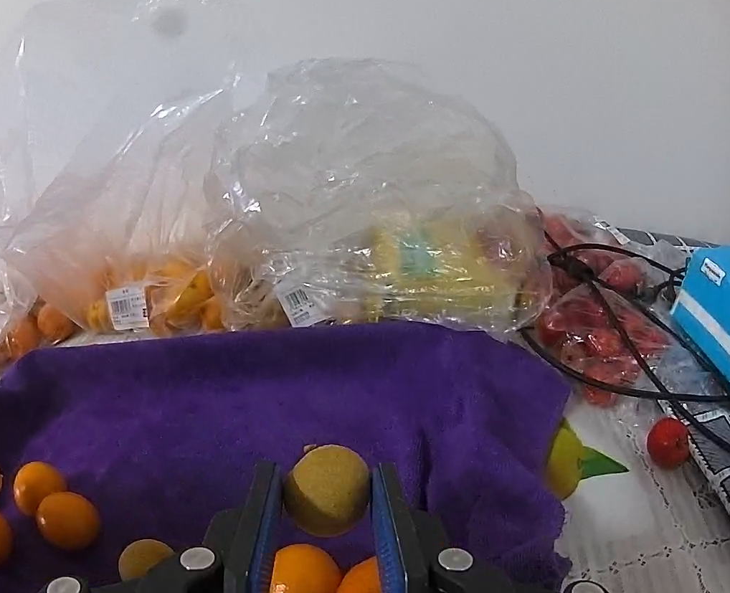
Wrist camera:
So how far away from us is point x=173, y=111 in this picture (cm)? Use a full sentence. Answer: Measured from the camera, point x=173, y=111 is 20.9 centimetres away.
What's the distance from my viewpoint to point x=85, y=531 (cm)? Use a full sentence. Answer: From the viewpoint of this photo, point x=85, y=531 is 16.2 centimetres away.
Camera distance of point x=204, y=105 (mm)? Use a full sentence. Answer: The distance from the camera to point x=204, y=105 is 209 millimetres.
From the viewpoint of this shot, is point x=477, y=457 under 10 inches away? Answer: Yes
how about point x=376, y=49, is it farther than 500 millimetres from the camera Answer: No
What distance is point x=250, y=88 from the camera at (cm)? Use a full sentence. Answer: The depth of point x=250, y=88 is 33.4 centimetres.
